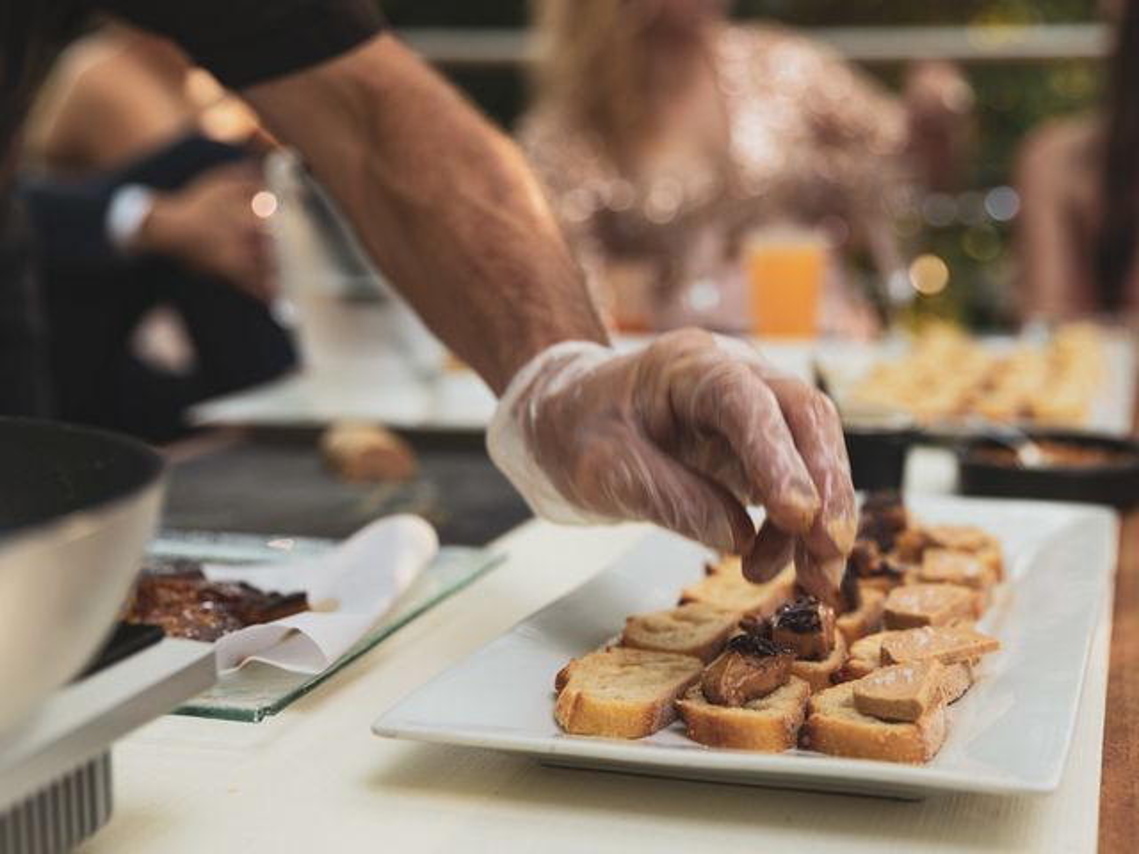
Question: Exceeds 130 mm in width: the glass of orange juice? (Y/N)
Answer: N.

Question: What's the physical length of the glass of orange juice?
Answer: I'd put the glass of orange juice at 107 mm.

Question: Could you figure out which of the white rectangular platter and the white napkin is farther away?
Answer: Looks like the white napkin.

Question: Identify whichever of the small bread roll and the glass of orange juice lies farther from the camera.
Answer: That's the glass of orange juice.

